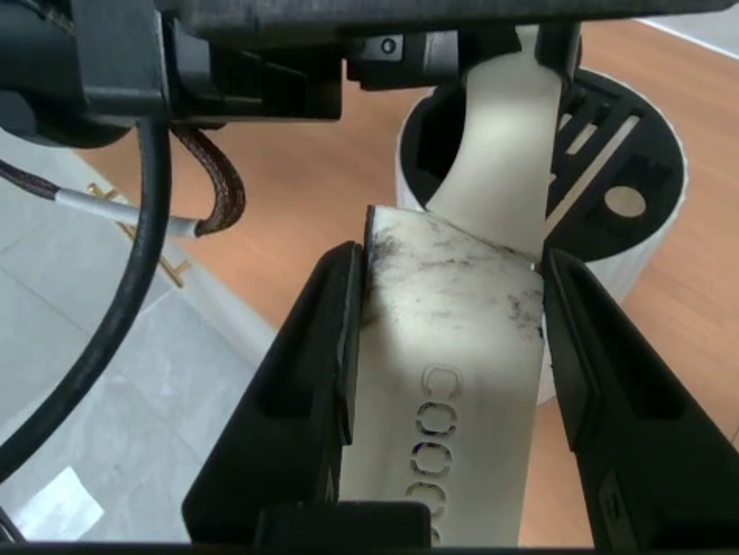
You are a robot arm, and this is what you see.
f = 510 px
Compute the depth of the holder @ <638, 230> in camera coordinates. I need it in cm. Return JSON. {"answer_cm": 21.3}
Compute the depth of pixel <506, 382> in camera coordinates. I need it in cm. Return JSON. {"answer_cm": 11.3}
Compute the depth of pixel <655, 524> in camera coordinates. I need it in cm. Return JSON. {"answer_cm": 6.4}
